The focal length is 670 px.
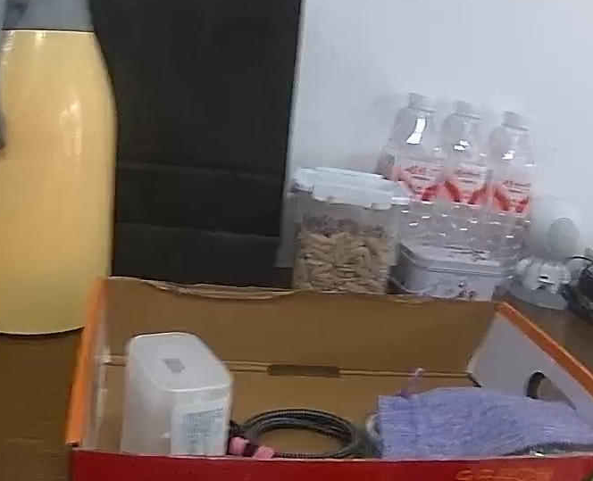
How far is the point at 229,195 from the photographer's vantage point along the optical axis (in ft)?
2.176

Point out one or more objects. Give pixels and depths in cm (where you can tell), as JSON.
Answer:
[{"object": "coiled black cable", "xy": [299, 431]}, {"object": "folded lilac knitted cloth", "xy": [482, 422], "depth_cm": 39.8}, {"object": "translucent white plastic container", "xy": [179, 395], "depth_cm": 30.5}]

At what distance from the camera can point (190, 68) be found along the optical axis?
632 millimetres

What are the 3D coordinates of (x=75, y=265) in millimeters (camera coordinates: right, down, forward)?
(-180, 18, 525)

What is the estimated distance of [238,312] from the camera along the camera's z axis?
49.9 cm

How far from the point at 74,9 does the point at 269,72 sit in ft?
0.672

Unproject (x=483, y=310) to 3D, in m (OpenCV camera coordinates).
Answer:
(0.158, 0.054, 0.544)

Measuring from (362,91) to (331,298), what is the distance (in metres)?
0.349

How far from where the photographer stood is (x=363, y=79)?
2.538 feet

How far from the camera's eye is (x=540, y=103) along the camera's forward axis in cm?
81.9

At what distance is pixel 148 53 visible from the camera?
2.053 ft

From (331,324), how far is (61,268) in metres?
0.221

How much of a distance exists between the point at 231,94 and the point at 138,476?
1.464 ft

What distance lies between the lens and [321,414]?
435mm

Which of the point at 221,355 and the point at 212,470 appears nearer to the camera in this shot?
the point at 212,470

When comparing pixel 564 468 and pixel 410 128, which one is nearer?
pixel 564 468

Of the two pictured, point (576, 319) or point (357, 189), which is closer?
point (357, 189)

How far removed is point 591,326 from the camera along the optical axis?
76.7cm
